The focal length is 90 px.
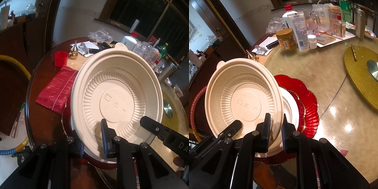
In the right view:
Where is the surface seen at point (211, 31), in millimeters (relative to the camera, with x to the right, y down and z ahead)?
(-1065, -976, 761)

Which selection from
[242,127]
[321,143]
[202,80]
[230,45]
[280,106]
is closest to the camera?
[321,143]

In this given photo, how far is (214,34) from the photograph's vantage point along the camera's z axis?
823 millimetres

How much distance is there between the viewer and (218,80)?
0.127 metres

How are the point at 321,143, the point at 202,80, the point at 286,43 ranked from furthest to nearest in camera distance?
the point at 202,80
the point at 286,43
the point at 321,143

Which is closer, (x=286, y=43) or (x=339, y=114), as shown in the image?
(x=339, y=114)

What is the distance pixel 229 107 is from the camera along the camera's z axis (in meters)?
0.154

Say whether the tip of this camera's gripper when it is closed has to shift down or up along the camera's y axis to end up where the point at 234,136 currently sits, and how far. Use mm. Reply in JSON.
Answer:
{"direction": "down", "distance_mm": 39}

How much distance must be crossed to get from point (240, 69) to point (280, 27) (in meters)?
0.562

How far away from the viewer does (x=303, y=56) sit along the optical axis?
1.114 feet

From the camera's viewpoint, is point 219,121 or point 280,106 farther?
point 219,121

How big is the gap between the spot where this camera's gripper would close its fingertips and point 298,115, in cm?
4.0

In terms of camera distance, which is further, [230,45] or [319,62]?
[230,45]

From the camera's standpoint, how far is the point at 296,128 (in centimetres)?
13.6

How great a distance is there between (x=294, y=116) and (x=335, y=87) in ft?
0.595

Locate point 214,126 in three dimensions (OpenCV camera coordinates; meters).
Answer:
(-0.121, 0.057, 0.118)

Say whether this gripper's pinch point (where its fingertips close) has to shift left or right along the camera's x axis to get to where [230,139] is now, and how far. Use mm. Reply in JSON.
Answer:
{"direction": "left", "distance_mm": 36}

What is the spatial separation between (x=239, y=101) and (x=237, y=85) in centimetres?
3.1

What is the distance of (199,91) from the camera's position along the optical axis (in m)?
0.602

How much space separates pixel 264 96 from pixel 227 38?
1.370 meters

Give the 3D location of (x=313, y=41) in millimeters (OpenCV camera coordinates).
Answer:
(120, -200, 284)

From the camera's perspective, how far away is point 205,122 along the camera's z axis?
645 millimetres

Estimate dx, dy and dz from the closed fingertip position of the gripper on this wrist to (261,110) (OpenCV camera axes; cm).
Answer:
(-2.5, -1.1, 1.7)

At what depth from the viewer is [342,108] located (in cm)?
20.8

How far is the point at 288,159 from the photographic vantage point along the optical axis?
12.0 cm

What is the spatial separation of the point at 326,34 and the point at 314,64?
22.1 cm

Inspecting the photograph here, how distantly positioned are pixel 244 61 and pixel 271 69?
0.244 metres
